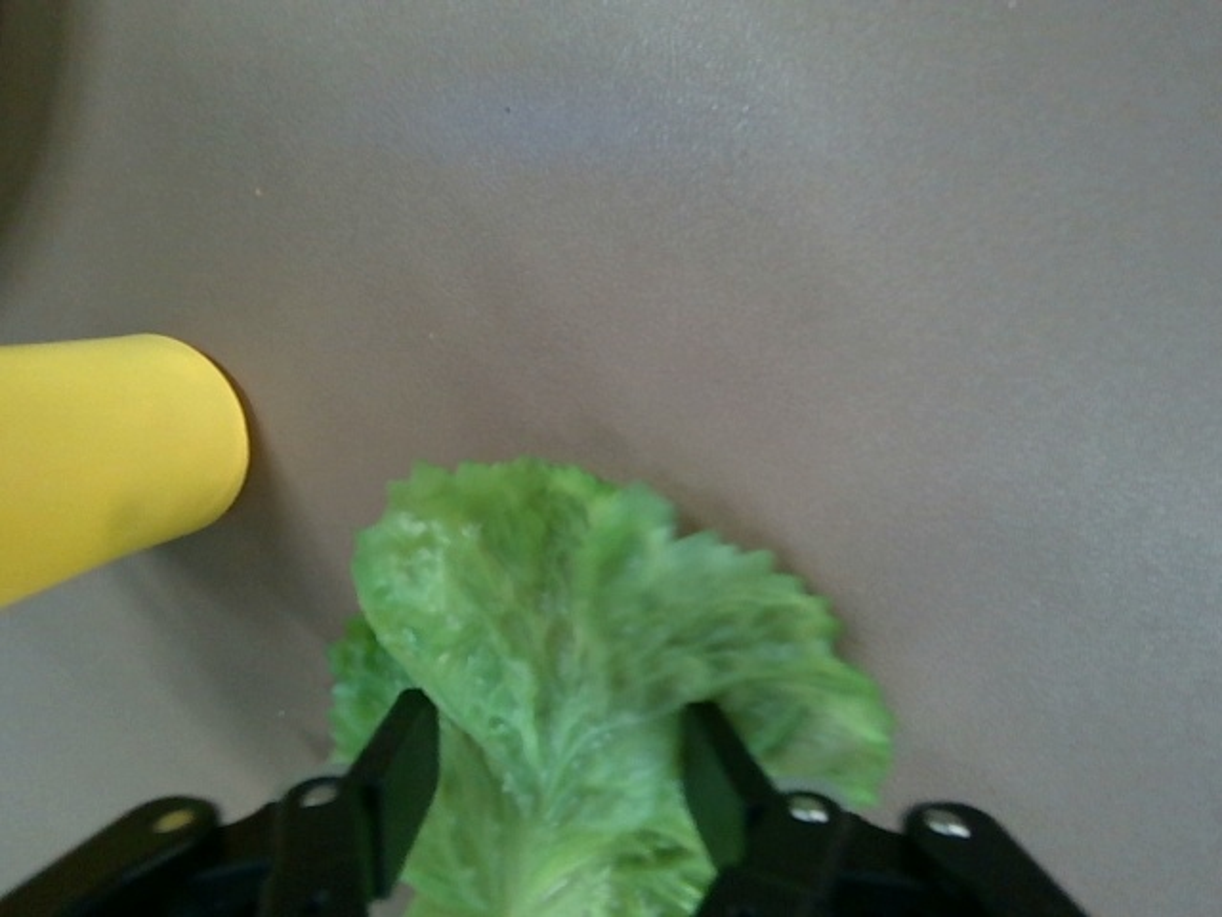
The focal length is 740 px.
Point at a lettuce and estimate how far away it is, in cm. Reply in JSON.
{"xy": [537, 593], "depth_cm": 12.6}
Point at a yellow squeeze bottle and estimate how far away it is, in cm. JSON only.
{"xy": [125, 447], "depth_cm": 13.9}
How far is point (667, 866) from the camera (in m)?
0.135
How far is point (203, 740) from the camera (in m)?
0.190
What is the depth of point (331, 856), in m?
0.096
